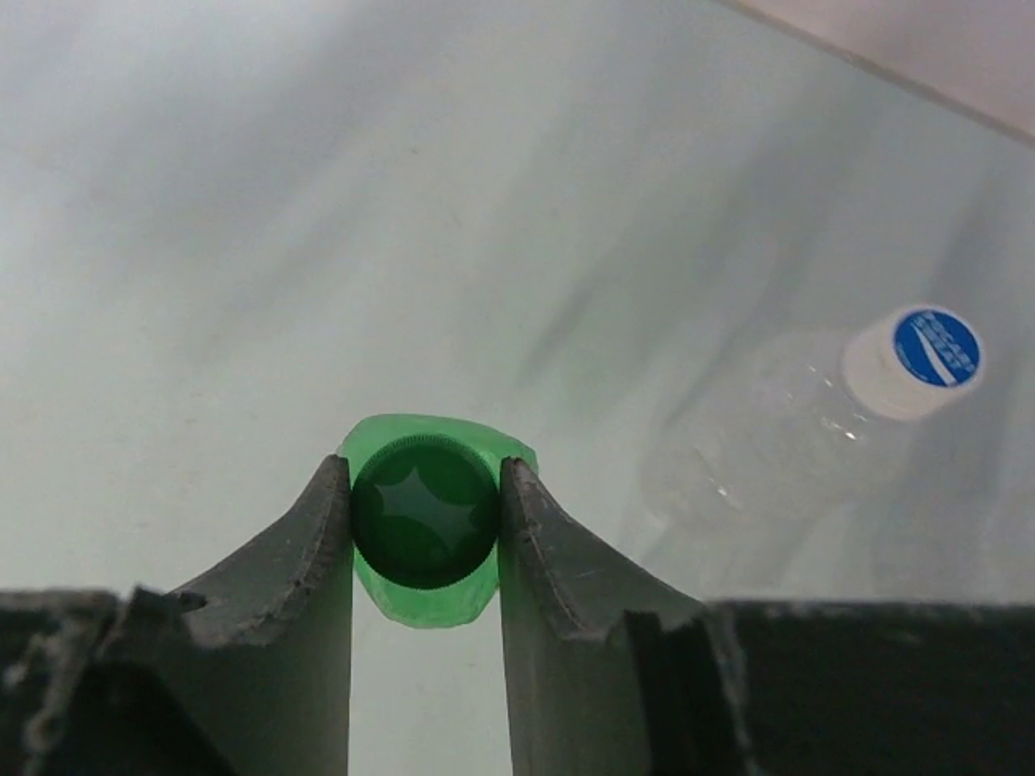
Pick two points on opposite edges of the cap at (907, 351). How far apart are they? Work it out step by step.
Physical size ≈ 3.1 cm
Opposite edges: (888, 315), (938, 409)
Size in the image = √((938 − 888)² + (409 − 315)²) = 106 px
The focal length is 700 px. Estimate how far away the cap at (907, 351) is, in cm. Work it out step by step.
Depth = focal length × physical size / size in the image = 700 × 3.1 / 106 = 20.5 cm
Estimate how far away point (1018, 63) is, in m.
0.477
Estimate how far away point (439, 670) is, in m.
0.363
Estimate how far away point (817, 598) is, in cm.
37.9
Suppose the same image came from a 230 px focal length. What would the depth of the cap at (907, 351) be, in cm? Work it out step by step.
Depth = focal length × physical size / size in the image = 230 × 3.1 / 106 = 6.7 cm
